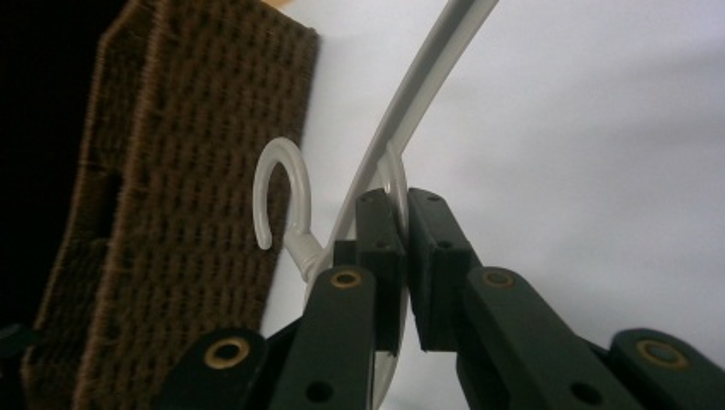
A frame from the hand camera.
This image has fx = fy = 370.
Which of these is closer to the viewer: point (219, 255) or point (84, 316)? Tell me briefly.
Point (219, 255) is nearer the lens.
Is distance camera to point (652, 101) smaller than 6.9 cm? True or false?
False.
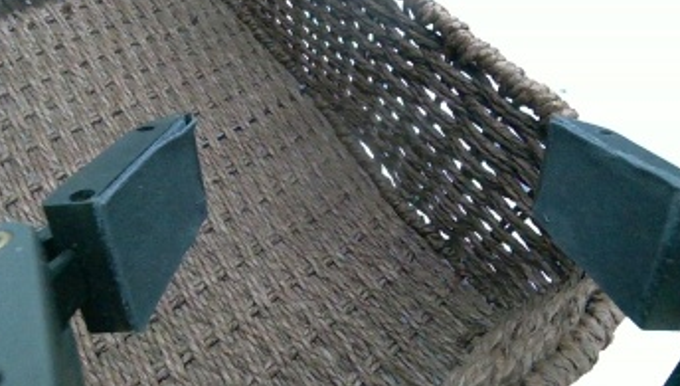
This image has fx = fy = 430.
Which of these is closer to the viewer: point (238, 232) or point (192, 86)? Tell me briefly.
Point (238, 232) is nearer the lens.
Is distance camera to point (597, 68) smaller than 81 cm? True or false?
True.
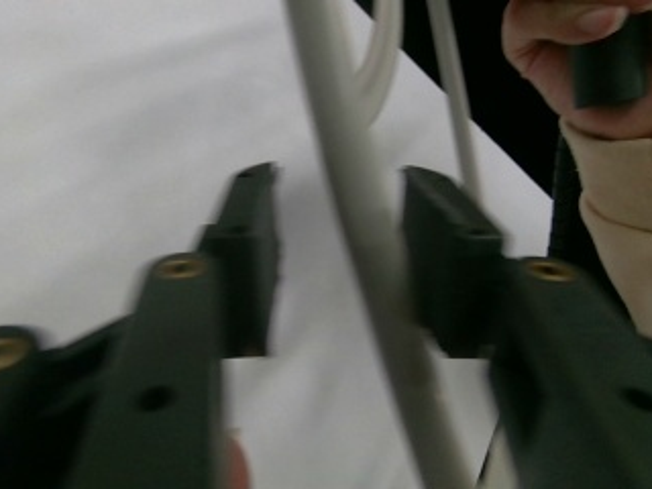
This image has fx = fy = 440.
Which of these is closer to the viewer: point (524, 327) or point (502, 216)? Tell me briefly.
Point (524, 327) is nearer the lens.
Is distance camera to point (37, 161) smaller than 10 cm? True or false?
False.
